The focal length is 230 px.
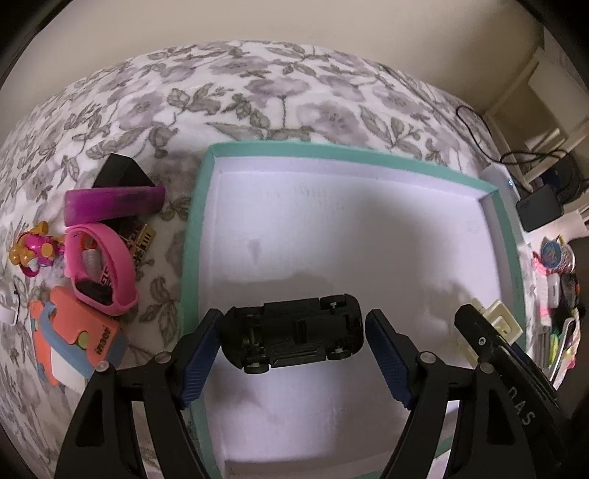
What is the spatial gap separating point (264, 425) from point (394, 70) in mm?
478

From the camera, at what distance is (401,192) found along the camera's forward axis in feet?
0.57

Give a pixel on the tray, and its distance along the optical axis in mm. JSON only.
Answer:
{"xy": [200, 235], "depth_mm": 123}

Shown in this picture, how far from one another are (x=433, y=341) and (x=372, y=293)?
0.07 metres

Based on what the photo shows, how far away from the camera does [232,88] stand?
19.0 centimetres

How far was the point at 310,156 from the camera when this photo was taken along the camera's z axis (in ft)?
0.49

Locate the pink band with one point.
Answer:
(101, 271)

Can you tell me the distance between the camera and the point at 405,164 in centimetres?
15.6

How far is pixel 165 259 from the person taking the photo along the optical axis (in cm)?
13.6

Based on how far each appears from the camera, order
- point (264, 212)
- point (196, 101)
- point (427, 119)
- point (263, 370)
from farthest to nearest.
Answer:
point (427, 119) > point (196, 101) > point (264, 212) > point (263, 370)

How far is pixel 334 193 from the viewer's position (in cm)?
16.2

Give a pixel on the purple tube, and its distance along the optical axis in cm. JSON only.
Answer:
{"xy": [112, 204], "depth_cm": 9.9}

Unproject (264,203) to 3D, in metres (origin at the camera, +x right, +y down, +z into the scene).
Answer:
(-0.020, -0.034, 0.152)

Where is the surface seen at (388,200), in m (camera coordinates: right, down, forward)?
(0.077, -0.042, 0.168)

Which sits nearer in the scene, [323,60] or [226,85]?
[226,85]

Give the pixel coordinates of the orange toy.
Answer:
(73, 346)

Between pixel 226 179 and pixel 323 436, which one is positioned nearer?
pixel 323 436

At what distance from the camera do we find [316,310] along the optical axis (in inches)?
4.33

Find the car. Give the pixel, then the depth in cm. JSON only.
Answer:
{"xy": [292, 337], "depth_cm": 10.5}

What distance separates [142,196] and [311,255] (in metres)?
0.12

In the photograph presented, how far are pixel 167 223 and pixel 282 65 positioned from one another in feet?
0.79

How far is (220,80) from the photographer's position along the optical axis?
193mm
